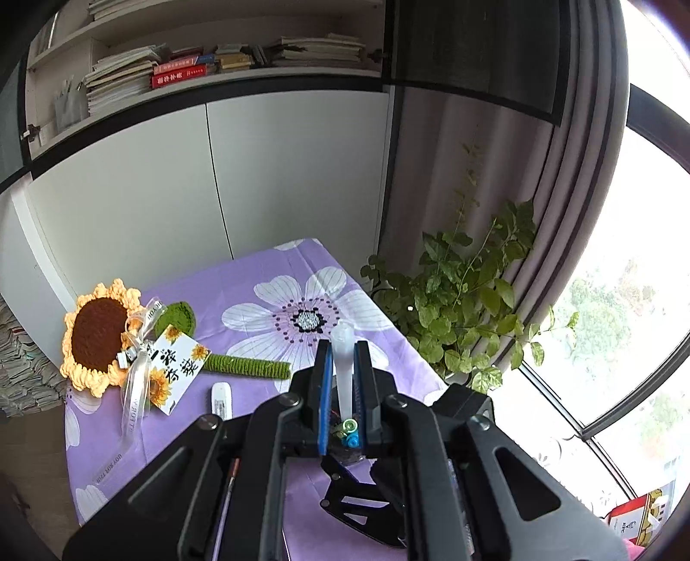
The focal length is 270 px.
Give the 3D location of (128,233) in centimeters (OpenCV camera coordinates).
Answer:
(-54.3, -12.2, 48.6)

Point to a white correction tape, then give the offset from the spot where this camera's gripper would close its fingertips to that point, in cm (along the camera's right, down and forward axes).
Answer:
[221, 401], offset (-14.9, 10.8, 13.8)

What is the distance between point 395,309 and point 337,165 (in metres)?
0.441

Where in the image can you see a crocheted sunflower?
(101,335)

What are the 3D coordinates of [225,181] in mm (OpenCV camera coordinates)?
(-300, -250, 574)

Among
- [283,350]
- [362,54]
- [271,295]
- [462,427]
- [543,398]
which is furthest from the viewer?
[543,398]

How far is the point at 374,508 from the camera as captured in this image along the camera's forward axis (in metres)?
0.145

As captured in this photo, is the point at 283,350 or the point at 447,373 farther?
the point at 447,373

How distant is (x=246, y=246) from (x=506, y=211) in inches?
27.81

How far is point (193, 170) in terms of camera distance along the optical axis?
50.9cm

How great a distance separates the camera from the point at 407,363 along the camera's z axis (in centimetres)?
34.6

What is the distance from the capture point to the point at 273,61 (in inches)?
21.08

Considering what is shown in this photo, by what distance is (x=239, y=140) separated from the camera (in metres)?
0.529

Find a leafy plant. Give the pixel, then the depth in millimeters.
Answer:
(466,311), 621 millimeters

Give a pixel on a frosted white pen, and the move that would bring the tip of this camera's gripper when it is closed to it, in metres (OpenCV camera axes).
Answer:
(344, 371), offset (-0.001, 0.007, -0.012)

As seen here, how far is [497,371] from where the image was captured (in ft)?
1.638

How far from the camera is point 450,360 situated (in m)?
0.604

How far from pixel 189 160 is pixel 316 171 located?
35.2cm

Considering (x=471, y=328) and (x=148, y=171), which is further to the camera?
(x=471, y=328)

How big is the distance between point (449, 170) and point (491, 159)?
0.506ft

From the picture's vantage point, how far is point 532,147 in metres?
0.442
